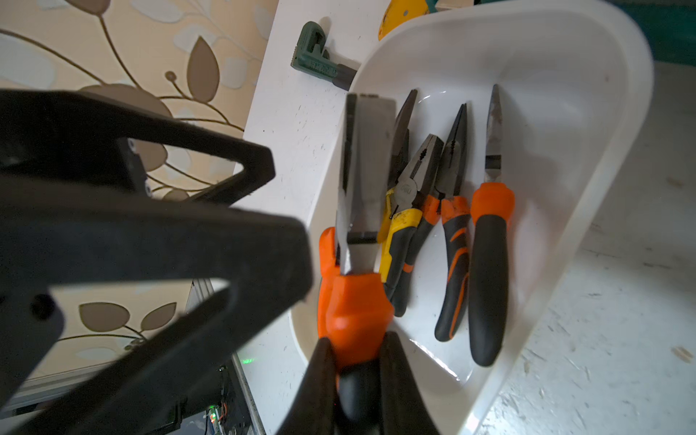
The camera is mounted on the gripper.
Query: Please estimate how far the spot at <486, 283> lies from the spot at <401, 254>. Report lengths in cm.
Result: 6.7
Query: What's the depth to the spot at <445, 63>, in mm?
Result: 173
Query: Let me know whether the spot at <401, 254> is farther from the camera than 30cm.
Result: no
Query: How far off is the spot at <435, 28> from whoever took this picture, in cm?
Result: 14.7
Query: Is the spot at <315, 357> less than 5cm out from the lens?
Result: no
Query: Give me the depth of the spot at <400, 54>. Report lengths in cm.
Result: 17.7
